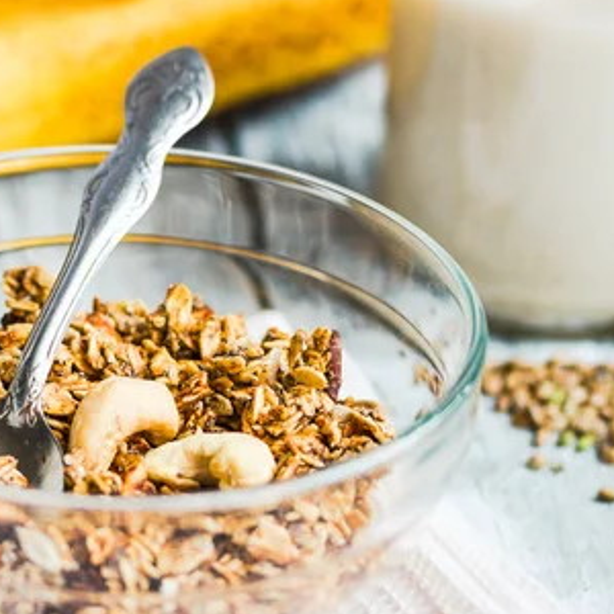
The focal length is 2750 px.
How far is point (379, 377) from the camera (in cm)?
65.1
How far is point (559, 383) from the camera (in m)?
0.711
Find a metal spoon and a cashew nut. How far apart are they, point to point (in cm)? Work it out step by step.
Metal spoon: at (91, 244), depth ~ 60.3 cm
Cashew nut: at (211, 461), depth ~ 55.7 cm
Gap in the image plane ~ 5.1 cm
Depth gap = 60.3 - 55.7 = 4.6 cm
Straight-line distance = sqrt(gap in the image plane**2 + depth gap**2) = sqrt(5.1**2 + 4.6**2) = 6.9 cm
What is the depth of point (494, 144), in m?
0.730
